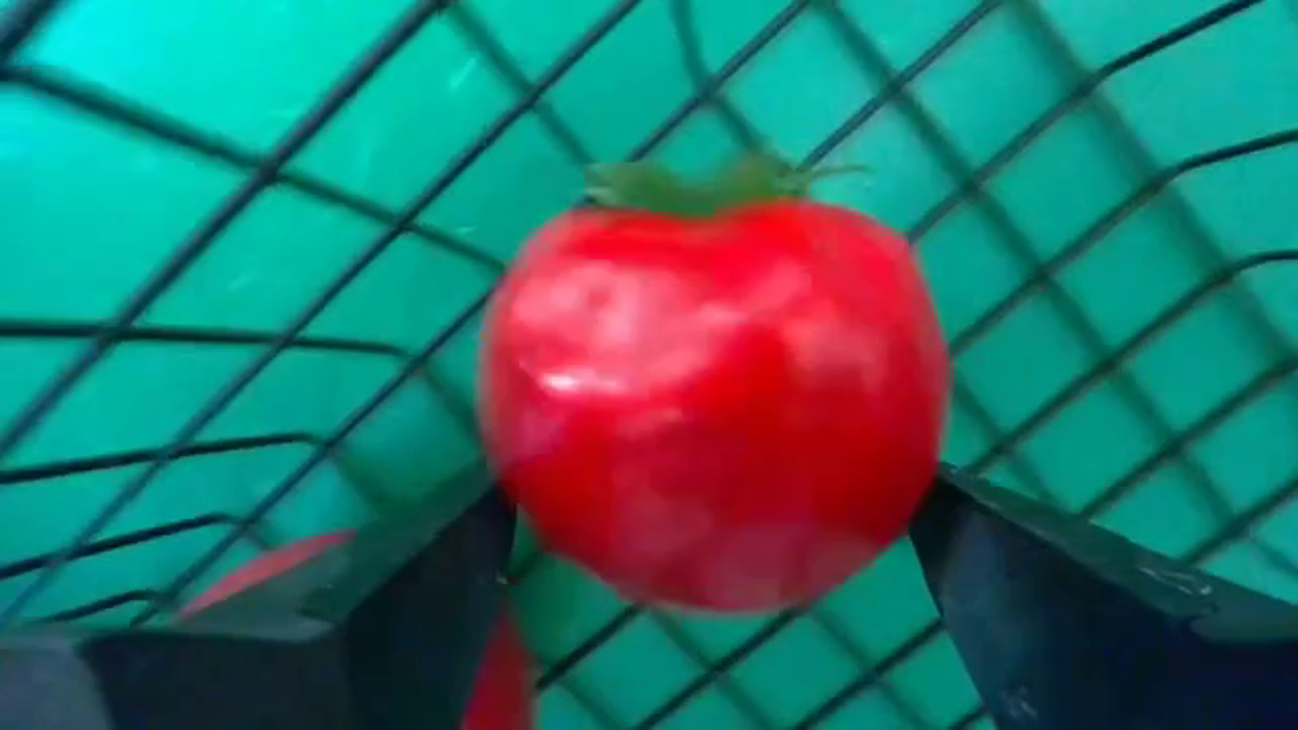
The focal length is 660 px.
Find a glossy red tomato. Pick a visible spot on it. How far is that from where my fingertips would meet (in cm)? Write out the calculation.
Where the fingertips would meet: pixel (715, 487), depth ≈ 11.0 cm
Glossy red tomato: pixel (708, 406), depth ≈ 7.5 cm
Ahead = object depth - fingertip depth = 7.5 - 11.0 = -3.5 cm
Right of the fingertips ≈ -0.4 cm
Down from the fingertips ≈ -1.5 cm
Total distance = √(ahead² + right² + down²) = √((-3.5)² + (-0.4)² + (-1.5)²) = 3.8 cm
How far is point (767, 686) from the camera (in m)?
0.158
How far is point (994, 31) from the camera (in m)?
0.129
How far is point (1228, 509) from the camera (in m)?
0.149
